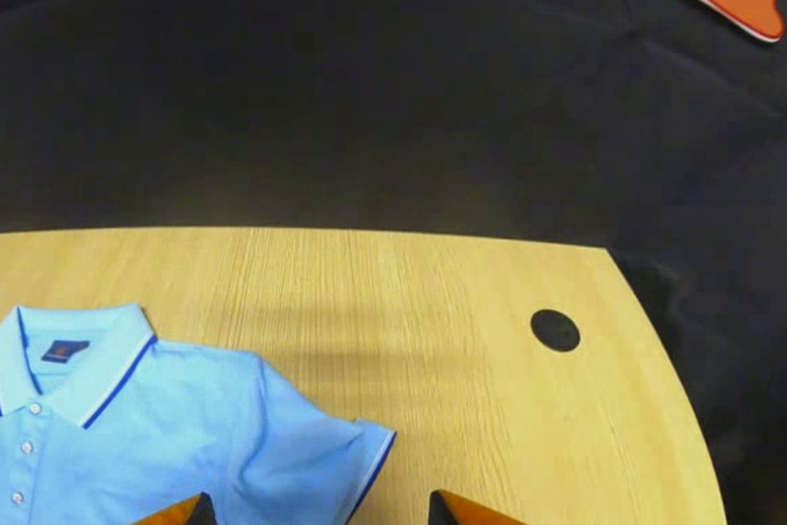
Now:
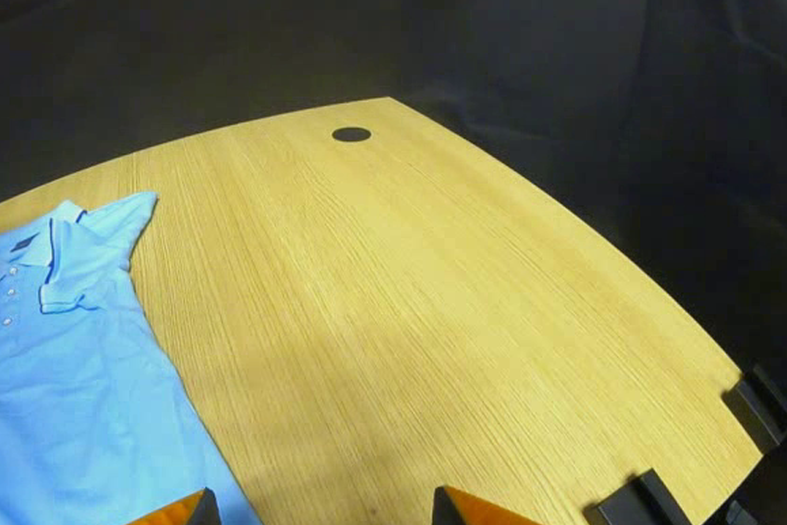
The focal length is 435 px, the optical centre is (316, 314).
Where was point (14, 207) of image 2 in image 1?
[70, 256]
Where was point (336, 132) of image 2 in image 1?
[533, 311]
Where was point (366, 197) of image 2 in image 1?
[550, 481]
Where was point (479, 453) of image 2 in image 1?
out of view
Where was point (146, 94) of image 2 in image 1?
[297, 158]
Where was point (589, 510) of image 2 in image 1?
out of view
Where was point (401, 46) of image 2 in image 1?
[657, 194]
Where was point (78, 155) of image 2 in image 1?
[174, 208]
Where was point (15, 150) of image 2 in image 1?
[85, 179]
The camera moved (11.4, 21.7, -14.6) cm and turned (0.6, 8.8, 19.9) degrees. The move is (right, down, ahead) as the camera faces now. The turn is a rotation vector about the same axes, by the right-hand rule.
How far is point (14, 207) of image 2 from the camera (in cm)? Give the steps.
Same point in image 1: (70, 256)
Lens distortion: too large to triangulate
Depth ≈ 52.1 cm
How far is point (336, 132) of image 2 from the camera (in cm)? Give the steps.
Same point in image 1: (533, 311)
Lens distortion: too large to triangulate
Depth ≈ 55.5 cm
